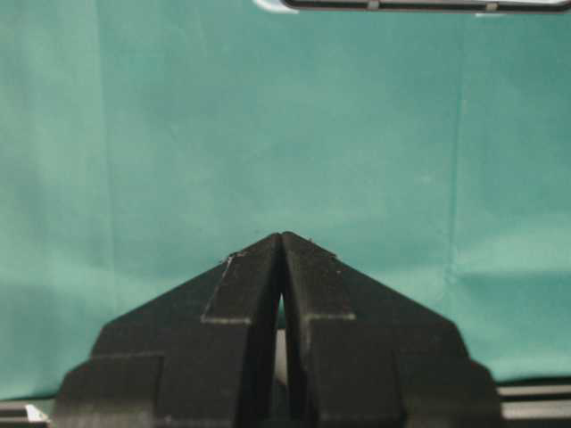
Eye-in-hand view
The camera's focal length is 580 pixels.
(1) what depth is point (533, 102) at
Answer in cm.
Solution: 35.0
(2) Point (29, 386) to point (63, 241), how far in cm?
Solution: 10.3
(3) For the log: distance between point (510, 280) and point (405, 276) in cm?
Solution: 6.9
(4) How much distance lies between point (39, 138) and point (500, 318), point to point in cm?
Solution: 31.1
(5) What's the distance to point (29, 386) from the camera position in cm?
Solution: 37.9
